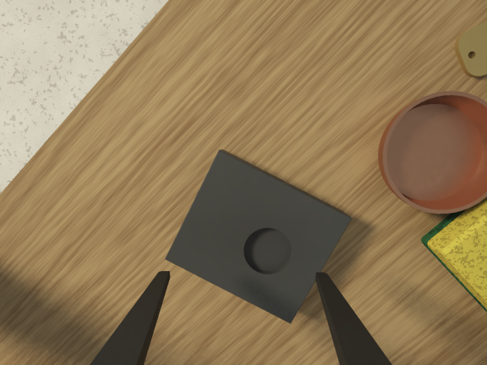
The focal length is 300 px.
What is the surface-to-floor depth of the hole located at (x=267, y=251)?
5 mm.
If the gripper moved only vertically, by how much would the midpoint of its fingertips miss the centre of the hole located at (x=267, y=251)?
13 mm.
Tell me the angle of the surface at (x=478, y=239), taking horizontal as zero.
0°.
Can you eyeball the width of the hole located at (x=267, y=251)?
28 mm.
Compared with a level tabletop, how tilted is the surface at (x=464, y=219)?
90°.
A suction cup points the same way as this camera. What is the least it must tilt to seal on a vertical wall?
82°.
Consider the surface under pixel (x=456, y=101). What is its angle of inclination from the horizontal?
77°.
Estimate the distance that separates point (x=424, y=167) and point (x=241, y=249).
118 mm.
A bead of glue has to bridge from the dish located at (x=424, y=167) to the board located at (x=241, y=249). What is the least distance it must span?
27 mm.
